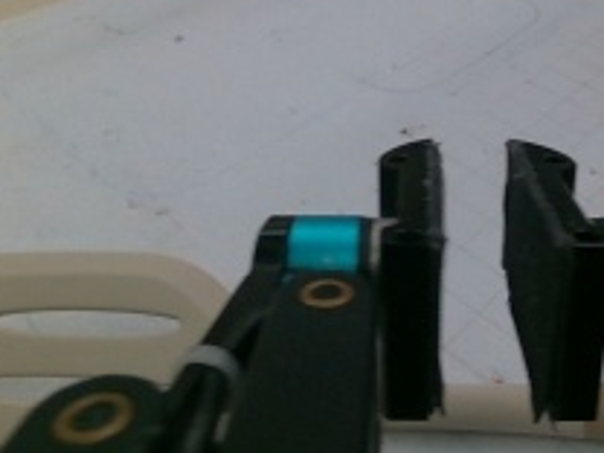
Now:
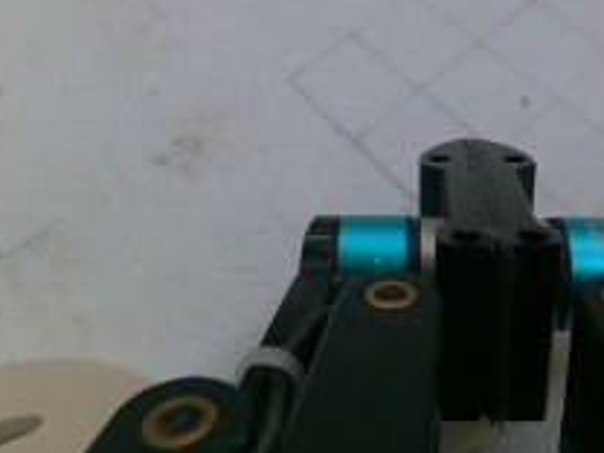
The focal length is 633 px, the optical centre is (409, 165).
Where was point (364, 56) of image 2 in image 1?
hidden
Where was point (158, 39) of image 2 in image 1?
[178, 241]
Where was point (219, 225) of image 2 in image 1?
hidden
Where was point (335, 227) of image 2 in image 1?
on the gripper
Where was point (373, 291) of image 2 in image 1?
on the gripper
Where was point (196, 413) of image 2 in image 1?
on the gripper
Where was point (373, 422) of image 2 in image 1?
on the gripper
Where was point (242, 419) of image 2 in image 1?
on the gripper
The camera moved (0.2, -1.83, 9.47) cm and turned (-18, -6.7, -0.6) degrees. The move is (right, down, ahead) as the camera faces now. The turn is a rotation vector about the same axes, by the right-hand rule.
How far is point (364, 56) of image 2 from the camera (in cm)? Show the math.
Same point in image 1: hidden, so can't triangulate
Depth by eye ≈ 15.1 cm
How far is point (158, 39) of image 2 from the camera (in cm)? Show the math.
Same point in image 1: (178, 241)
Lens distortion: small
With the camera's turn undone = (178, 241) rotated by (18, 6.7, 0.6) degrees = (257, 39)
Disparity in x = 257 - 158 = 99 px
Pixels from centre = 257 - 409 = -152 px
Depth = (focal length * move right - pixels from centre * move ahead) / disparity = (633 * 0.2 - (-152) * 9.47) / 99 = (126.6 - (-1439.44)) / 99 = 1566.04 / 99 = 15.8 cm
